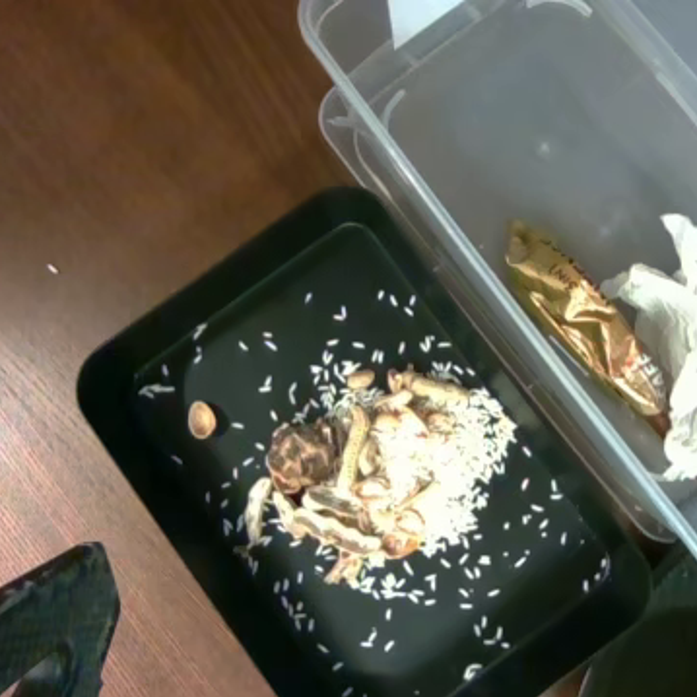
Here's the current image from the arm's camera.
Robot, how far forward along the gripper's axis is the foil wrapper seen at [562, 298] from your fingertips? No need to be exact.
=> Roughly 24 cm.
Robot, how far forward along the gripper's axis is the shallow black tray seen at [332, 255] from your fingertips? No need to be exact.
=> Roughly 28 cm.
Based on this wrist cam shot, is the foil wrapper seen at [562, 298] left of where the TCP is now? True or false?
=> False.
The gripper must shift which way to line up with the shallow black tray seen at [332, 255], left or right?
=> Left.
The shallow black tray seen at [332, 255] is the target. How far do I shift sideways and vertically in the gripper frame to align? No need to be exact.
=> Left: 5 cm; down: 4 cm.
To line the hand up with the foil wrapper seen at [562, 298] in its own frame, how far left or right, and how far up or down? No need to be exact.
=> Right: 7 cm; down: 5 cm.
